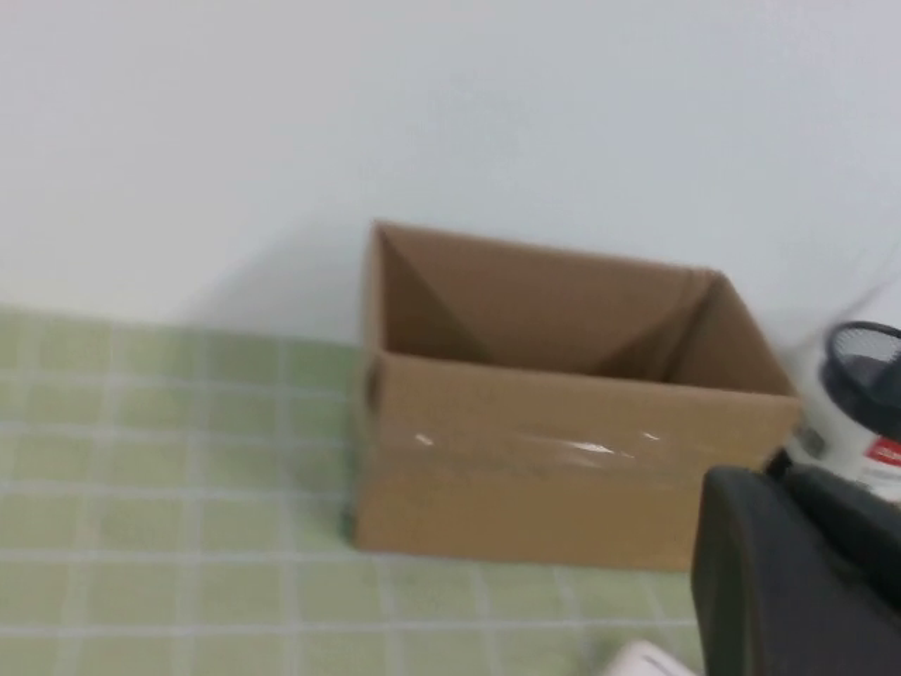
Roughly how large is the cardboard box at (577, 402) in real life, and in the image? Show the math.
Actual size ≈ 20.3 cm
Opposite edges: (359, 385), (796, 421)
Size in pixels = √((796 - 359)² + (421 - 385)²) = 438 px
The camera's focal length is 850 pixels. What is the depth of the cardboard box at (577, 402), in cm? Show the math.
Depth = focal length × actual size / size in pixels = 850 × 20.3 / 438 = 39.4 cm
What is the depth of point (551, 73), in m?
0.46
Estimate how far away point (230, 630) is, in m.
0.41
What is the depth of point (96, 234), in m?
0.51
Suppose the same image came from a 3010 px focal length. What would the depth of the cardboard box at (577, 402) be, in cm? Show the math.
Depth = focal length × actual size / size in pixels = 3010 × 20.3 / 438 = 139.5 cm
